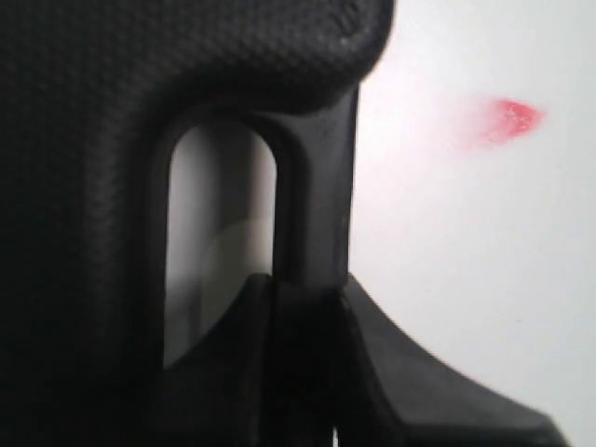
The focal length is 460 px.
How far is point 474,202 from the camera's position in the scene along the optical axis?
0.473 ft

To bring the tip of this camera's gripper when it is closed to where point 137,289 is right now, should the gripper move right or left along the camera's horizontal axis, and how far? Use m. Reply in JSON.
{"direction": "left", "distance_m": 0.030}

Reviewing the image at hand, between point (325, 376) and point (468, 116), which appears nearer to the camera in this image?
point (325, 376)

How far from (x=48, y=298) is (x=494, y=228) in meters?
0.127

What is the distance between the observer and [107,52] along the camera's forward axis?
0.065 meters

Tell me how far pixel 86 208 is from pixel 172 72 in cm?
2.5

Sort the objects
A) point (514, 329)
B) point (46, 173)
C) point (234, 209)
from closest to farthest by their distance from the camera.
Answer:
1. point (46, 173)
2. point (234, 209)
3. point (514, 329)

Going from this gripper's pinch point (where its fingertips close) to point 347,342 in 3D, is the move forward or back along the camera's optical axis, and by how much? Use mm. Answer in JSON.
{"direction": "back", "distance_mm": 36}

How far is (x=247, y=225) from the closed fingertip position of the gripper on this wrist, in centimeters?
3.1

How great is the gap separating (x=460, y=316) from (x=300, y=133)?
0.094m

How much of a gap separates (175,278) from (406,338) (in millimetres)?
66

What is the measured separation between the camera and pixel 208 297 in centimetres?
12.7

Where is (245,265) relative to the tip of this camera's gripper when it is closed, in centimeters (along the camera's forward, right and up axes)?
(0.9, -1.6, 1.4)

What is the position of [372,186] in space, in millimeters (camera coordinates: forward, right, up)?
(134, 22, 5)

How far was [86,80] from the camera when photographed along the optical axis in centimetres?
6.5

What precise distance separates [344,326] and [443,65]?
0.085 metres

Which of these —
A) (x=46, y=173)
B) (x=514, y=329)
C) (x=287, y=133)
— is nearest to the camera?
(x=46, y=173)

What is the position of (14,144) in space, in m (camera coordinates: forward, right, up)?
(0.066, -0.040, 0.008)

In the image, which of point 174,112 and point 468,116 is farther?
point 468,116

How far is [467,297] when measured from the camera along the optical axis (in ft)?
0.490

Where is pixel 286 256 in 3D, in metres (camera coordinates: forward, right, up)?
(0.097, -0.002, -0.011)

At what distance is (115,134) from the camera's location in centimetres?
6.9

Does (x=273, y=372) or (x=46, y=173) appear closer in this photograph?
(x=46, y=173)

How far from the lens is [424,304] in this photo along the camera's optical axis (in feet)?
0.477

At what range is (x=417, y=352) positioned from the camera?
0.079m

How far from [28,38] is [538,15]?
139 mm

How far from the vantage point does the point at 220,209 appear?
0.124m
